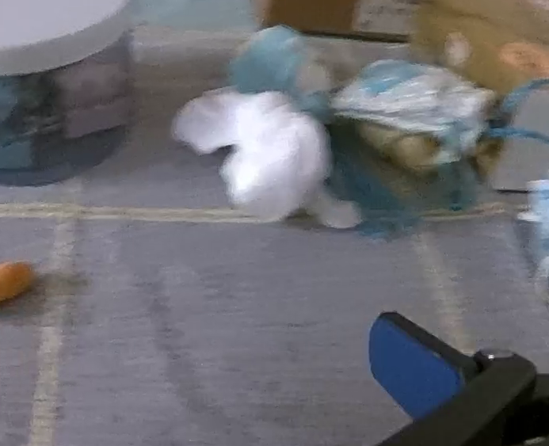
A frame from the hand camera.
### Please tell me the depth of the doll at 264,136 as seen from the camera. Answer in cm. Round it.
22

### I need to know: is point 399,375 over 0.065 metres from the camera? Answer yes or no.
yes

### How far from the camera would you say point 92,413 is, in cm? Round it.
17

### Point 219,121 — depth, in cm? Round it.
24

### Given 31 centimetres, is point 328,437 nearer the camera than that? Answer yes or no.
yes

